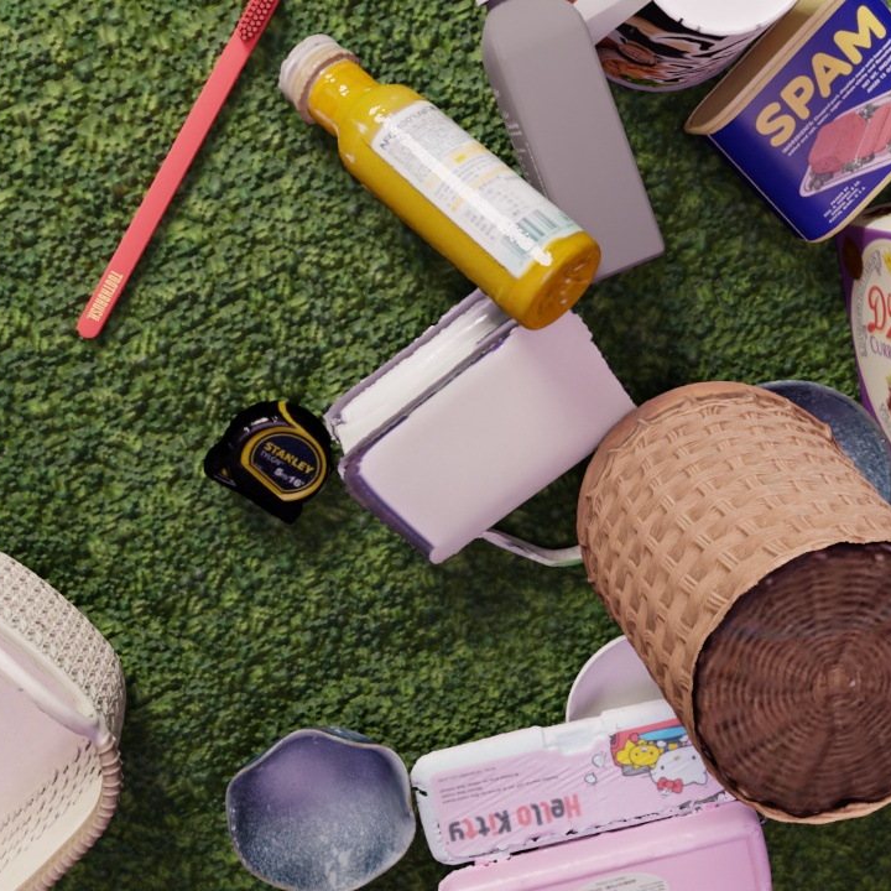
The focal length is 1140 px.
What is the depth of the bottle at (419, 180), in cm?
55.7
